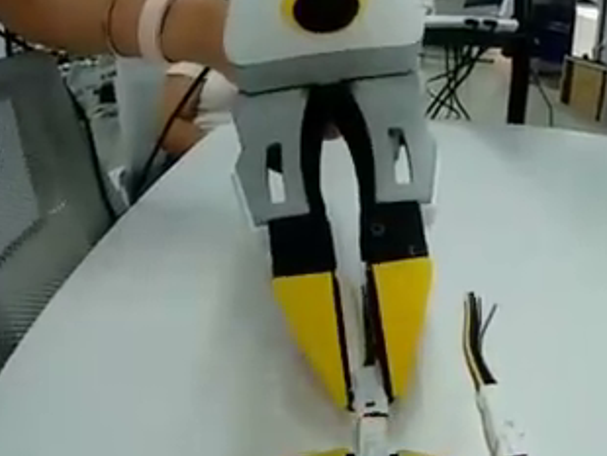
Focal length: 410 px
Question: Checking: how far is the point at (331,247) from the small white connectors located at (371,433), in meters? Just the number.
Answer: 0.07

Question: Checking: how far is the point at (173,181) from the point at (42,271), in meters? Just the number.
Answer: 0.17

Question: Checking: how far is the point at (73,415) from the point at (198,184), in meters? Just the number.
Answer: 0.26

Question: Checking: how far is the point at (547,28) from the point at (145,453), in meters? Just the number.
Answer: 5.86

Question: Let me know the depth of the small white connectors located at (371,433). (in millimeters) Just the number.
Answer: 126

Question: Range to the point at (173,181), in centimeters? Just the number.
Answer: 39

